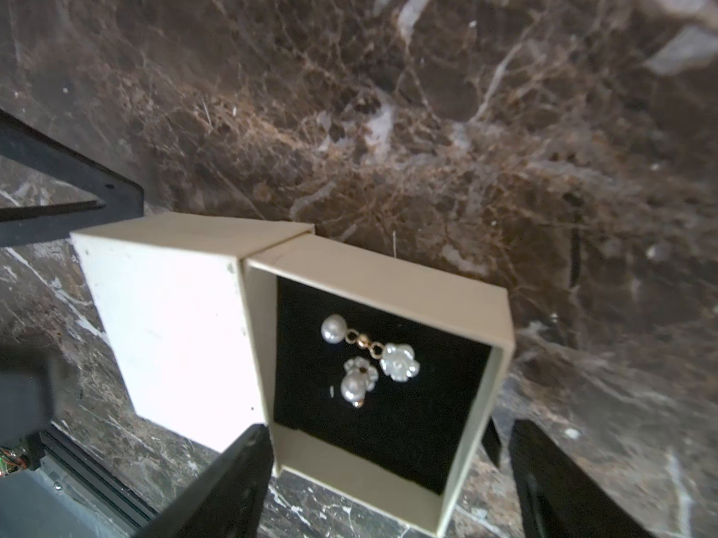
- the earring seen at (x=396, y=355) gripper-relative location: Right 1 mm, up 25 mm, forward 7 mm
